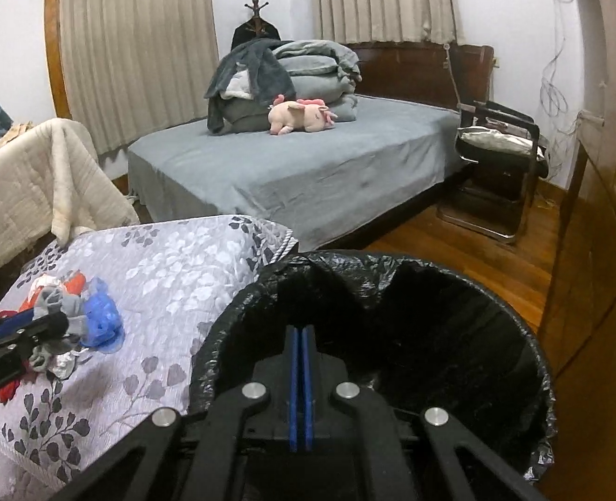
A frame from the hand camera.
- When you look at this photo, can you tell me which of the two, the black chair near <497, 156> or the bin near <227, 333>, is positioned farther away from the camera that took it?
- The black chair
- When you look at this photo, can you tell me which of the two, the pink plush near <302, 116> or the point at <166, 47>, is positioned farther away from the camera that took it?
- The point at <166, 47>
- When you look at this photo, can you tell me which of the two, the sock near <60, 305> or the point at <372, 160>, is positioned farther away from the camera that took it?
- The point at <372, 160>
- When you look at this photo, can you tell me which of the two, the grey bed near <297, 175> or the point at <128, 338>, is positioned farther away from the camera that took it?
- The grey bed near <297, 175>
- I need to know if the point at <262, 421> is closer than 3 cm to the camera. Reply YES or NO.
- NO
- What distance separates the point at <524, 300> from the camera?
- 0.895 m
